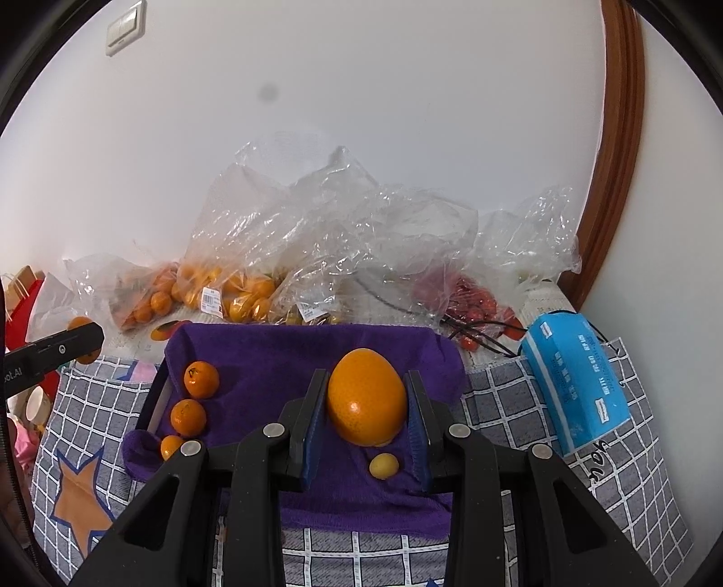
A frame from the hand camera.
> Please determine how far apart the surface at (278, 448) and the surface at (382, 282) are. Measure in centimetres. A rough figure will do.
Approx. 25 centimetres
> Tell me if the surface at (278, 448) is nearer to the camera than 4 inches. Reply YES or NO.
YES
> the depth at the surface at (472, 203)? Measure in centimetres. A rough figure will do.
Approx. 39 centimetres
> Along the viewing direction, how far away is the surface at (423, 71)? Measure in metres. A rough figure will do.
Approx. 0.26 metres
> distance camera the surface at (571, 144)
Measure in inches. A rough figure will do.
Approx. 12 inches
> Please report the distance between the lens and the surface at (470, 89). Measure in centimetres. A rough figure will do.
Approx. 27 centimetres
